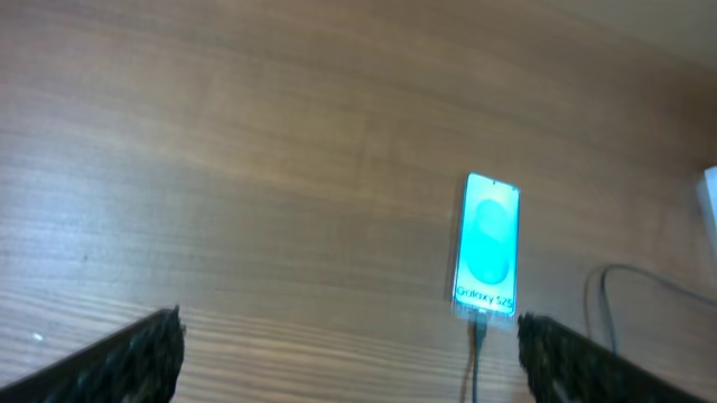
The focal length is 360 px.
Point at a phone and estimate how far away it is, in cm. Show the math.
Location: (486, 251)
Edge pixels: (483, 312), (493, 179)
Size in the image = √((493 − 483)² + (312 − 179)²) = 133 px
Physical size ≈ 14.8 cm
Depth = focal length × physical size ÷ size in the image = 360 × 14.8 ÷ 133 = 40.1 cm
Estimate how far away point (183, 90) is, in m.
0.350
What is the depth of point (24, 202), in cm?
28.5
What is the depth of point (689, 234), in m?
0.499
